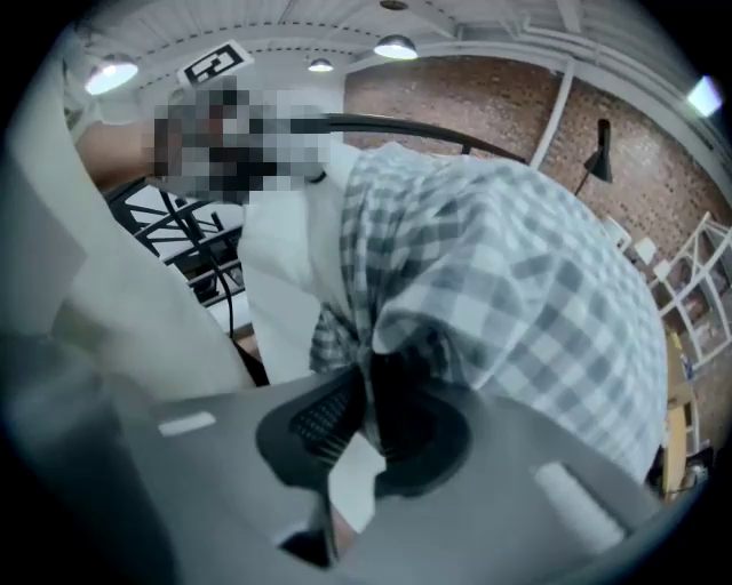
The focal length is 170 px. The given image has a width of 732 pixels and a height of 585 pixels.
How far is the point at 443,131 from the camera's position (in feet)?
2.582

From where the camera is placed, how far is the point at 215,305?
0.848 metres

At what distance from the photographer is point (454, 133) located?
82.8 centimetres

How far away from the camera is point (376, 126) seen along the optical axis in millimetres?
628

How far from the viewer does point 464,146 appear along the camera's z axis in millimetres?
985

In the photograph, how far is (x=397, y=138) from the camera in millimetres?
3208

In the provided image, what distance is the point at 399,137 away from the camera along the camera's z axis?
315.6cm
